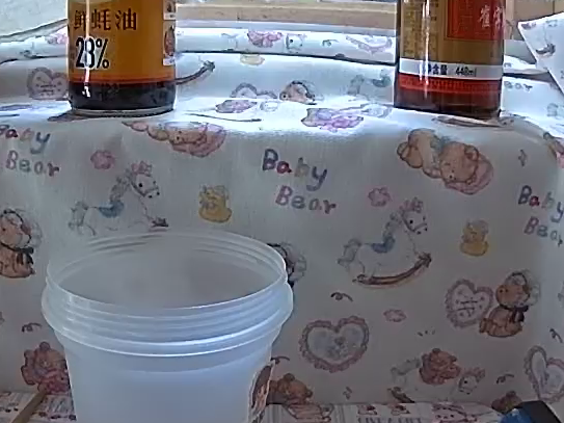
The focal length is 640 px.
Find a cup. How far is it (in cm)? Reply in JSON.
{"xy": [165, 324], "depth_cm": 21.0}
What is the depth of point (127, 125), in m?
0.298
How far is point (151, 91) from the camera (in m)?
0.330
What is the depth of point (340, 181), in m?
0.297
